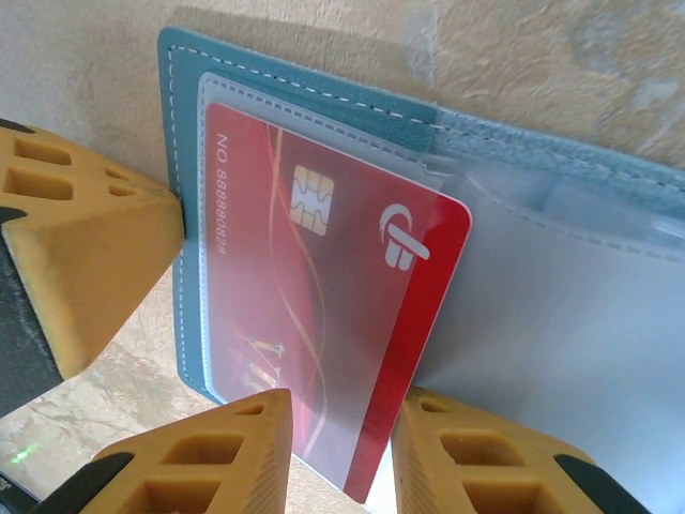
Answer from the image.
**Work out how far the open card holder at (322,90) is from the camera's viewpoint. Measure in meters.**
~0.074 m

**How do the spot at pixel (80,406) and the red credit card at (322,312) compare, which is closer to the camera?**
The red credit card at (322,312)

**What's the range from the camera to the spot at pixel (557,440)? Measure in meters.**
~0.067 m

